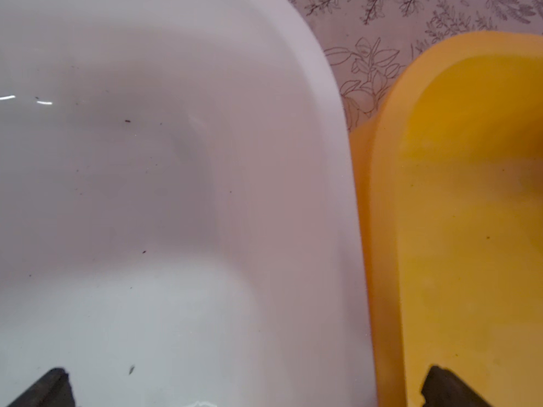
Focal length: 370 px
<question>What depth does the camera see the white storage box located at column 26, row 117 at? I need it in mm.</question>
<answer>~132 millimeters</answer>
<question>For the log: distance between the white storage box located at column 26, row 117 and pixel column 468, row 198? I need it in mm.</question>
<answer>~203 millimeters</answer>
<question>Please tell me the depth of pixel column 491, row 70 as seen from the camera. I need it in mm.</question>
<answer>~124 millimeters</answer>
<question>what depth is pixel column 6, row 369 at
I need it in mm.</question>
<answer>~128 millimeters</answer>
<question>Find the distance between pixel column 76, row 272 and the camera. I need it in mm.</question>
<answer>~136 millimeters</answer>
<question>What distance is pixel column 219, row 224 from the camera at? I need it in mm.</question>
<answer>~153 millimeters</answer>
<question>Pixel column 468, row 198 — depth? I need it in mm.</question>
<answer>~191 millimeters</answer>
